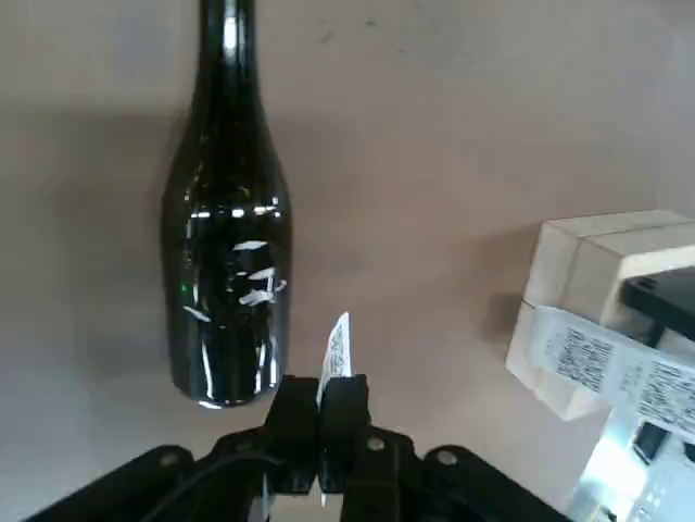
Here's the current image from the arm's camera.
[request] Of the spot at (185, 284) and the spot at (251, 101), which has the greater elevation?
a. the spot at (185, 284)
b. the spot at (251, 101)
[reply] a
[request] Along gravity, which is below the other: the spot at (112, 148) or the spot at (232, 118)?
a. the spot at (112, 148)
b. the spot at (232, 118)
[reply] a
